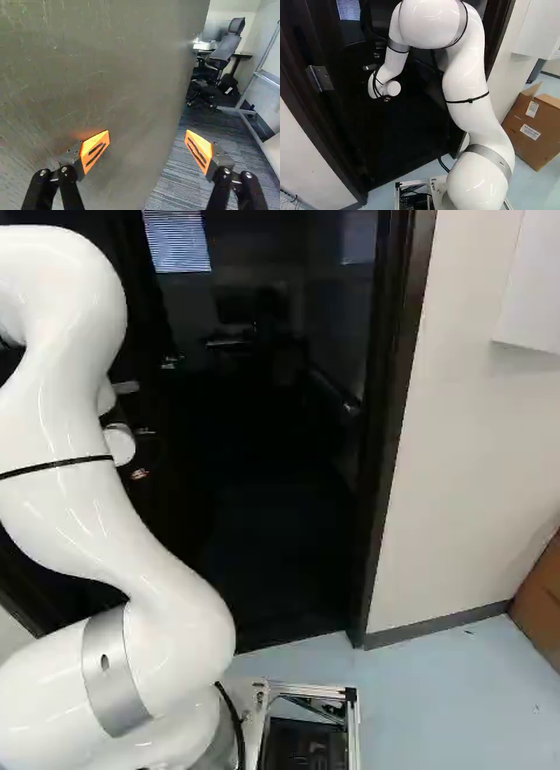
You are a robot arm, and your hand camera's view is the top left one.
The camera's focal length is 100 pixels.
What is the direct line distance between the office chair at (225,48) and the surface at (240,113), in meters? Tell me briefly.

Around 0.98 m.

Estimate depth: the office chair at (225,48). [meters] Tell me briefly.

I'd estimate 1.49 m.

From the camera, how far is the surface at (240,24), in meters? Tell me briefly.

1.30 m from the camera.

